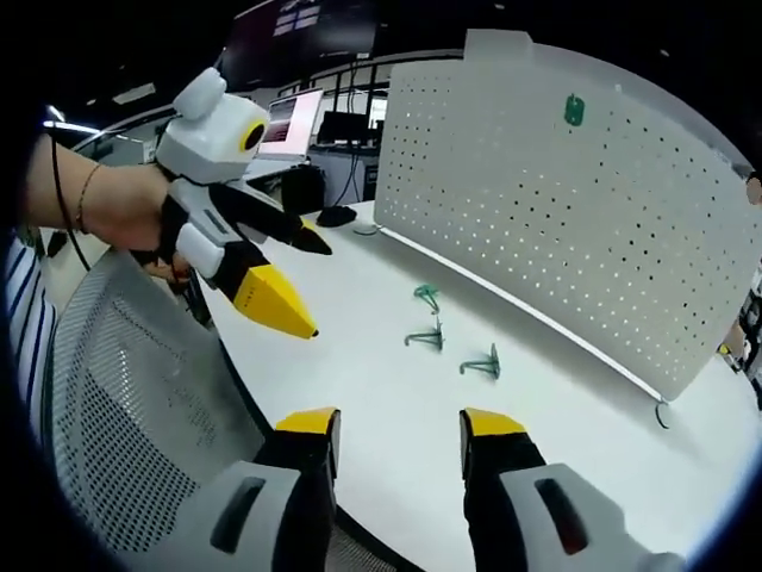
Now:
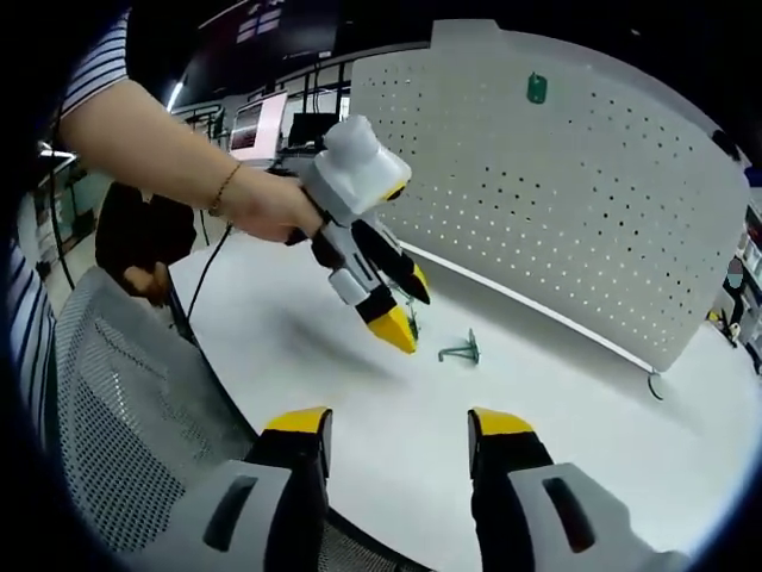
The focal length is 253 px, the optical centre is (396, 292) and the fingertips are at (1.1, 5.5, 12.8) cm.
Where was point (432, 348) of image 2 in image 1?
[455, 360]
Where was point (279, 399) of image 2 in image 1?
[295, 399]
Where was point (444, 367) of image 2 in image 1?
[464, 379]
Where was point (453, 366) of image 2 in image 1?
[473, 379]
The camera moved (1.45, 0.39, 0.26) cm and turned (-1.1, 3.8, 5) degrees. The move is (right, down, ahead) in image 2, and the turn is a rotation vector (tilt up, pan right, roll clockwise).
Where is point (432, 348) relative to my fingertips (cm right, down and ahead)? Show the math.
In image 1: (455, 360)
Lens distortion: too large to triangulate
Depth by eye: about 27.7 cm
Right of the camera: about 4.1 cm
Down from the camera: about 6.3 cm
From the fingertips = (right, down, depth) - fingertips = (4.1, 6.3, 27.7) - (1.1, 5.5, 12.8) = (3.0, 0.8, 14.9) cm
Would the fingertips close on that exact spot? no
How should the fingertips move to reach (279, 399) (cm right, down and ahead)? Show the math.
In image 1: (295, 399)
Lens distortion: too large to triangulate
Depth by eye: about 20.4 cm
Right of the camera: about -11.0 cm
Down from the camera: about 10.1 cm
From the fingertips = (right, down, depth) - fingertips = (-11.0, 10.1, 20.4) - (1.1, 5.5, 12.8) = (-12.1, 4.6, 7.6) cm
Would the fingertips close on that exact spot? no
